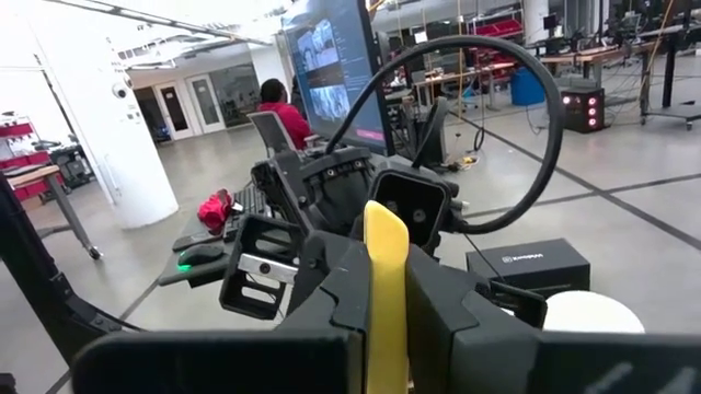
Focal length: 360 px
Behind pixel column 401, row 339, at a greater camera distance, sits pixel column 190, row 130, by 5.41 metres.
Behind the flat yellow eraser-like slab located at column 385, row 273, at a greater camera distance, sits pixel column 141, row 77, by 5.03 metres.
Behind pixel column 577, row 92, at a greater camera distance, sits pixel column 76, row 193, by 1.48 metres.
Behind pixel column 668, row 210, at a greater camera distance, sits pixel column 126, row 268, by 0.78 metres.
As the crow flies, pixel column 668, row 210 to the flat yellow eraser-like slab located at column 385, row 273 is 3.15 metres.
